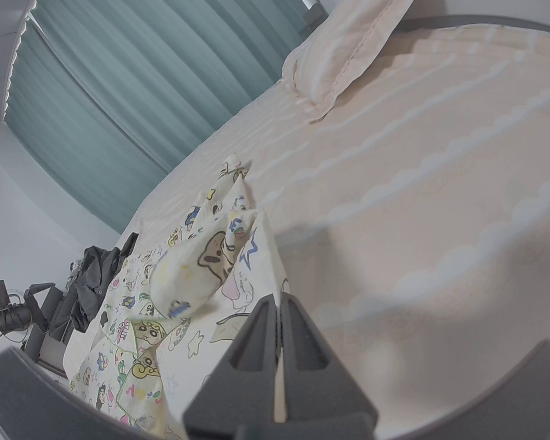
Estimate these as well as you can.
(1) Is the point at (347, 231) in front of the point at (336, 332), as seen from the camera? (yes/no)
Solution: No
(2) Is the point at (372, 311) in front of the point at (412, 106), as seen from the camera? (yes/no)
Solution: Yes
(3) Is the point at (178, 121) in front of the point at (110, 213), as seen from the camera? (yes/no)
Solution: Yes
